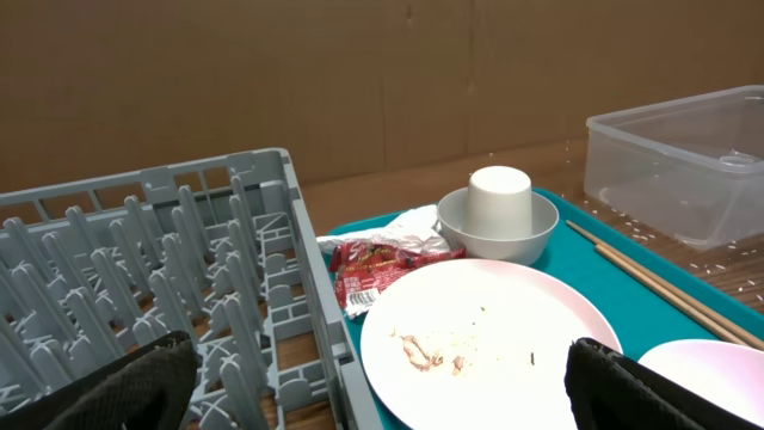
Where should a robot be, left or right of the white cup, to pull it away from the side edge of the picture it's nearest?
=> Left.
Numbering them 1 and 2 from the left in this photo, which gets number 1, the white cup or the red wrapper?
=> The red wrapper.
